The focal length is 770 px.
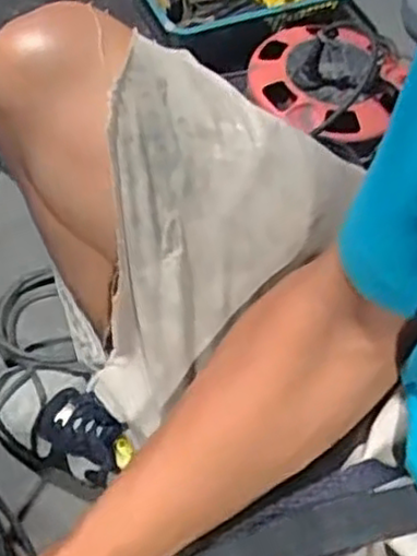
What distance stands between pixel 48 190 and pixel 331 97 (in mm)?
565

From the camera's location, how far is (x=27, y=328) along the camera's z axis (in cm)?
81.4

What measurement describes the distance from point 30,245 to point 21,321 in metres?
0.13

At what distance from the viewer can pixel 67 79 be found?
0.43 meters

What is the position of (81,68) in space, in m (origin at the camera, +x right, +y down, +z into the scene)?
(-0.073, -0.121, 0.431)

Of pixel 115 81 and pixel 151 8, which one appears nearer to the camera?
pixel 115 81

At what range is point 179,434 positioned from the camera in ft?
1.39

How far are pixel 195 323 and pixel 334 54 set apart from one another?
0.63 metres

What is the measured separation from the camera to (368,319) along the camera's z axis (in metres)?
0.41

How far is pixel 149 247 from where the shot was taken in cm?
44.8

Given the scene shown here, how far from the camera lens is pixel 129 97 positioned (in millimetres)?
430

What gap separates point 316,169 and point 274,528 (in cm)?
20.8

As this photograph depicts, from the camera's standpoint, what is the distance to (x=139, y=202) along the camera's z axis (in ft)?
1.44

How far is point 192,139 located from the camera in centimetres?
44.3

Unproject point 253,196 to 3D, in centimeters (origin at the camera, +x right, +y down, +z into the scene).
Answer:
(2.6, -4.8, 45.2)

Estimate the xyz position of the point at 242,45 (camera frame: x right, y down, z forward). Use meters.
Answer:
(0.045, -0.313, 1.026)

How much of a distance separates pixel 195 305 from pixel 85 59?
0.519 ft

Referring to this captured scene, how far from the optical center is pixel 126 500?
425 millimetres

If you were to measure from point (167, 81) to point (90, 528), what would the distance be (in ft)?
0.84
